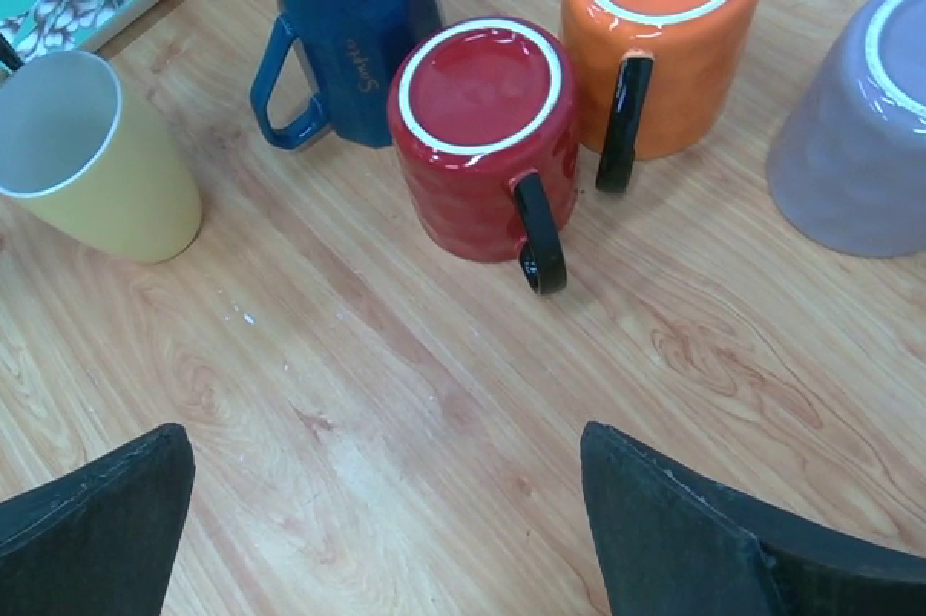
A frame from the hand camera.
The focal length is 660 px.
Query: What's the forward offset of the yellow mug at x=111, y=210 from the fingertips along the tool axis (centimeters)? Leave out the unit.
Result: 18.5
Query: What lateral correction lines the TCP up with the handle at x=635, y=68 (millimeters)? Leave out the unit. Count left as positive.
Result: -110
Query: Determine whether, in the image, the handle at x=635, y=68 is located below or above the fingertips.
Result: above
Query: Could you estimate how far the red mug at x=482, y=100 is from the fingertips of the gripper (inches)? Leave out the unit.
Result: 7.5
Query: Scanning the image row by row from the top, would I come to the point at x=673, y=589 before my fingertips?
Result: no
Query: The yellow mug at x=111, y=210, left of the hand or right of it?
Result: left
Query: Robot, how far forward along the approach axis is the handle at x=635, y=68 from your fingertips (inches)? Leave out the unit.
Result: 7.6
